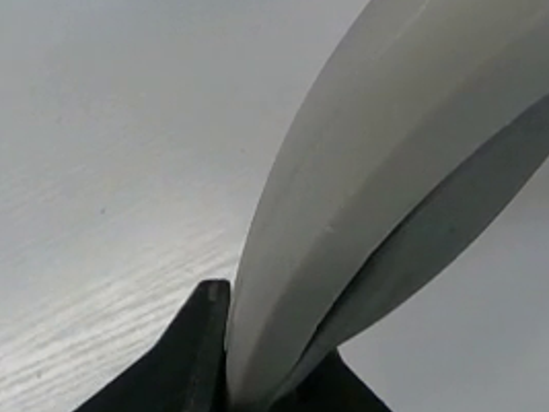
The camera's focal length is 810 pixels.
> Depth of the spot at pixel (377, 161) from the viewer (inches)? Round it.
3 in
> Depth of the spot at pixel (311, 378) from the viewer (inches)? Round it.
4 in
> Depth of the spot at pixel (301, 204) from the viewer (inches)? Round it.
3 in
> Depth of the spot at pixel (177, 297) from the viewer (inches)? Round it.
17 in
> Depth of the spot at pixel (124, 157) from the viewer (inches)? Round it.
17 in
